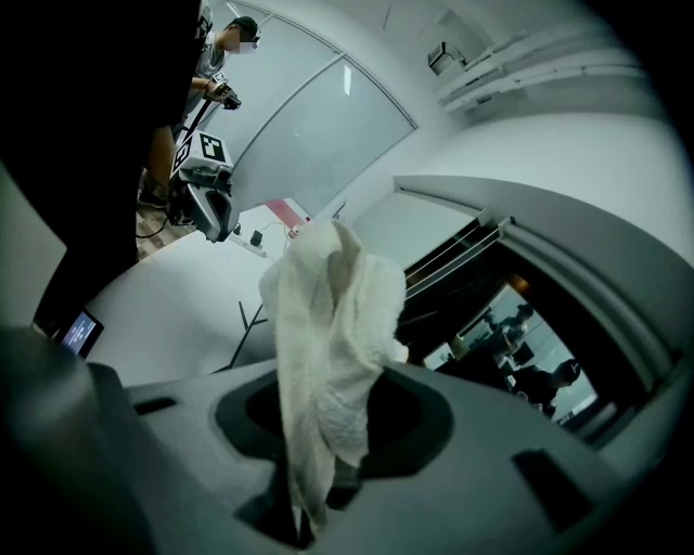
farther from camera: the point at column 395, row 149 or the point at column 193, row 292? the point at column 395, row 149
quick q: the cloth farther from cam than the point at column 318, row 205? (Y/N) N
